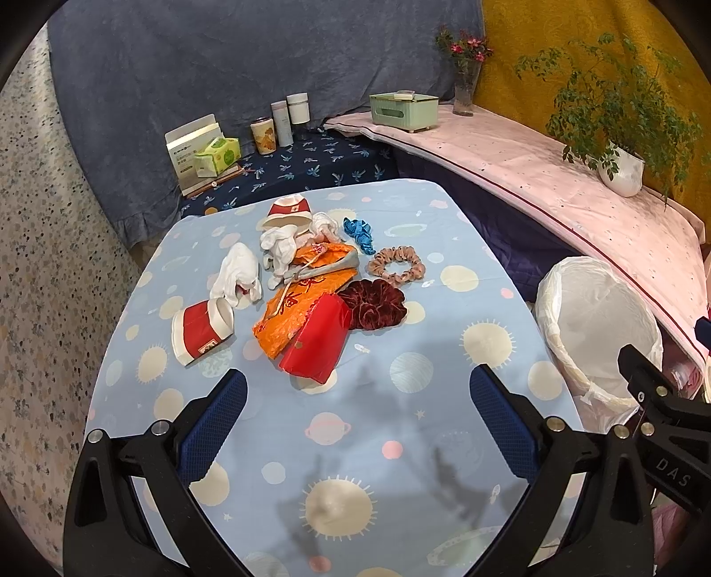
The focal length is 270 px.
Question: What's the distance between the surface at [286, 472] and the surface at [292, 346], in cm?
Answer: 12.7 cm

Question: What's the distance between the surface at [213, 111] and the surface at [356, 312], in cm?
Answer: 96.7 cm

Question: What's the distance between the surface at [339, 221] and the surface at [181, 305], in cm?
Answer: 31.1 cm

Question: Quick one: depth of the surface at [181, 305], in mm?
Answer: 379 mm

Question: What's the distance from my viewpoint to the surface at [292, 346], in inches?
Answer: 10.1 in

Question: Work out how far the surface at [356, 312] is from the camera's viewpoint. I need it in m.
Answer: 0.309 m

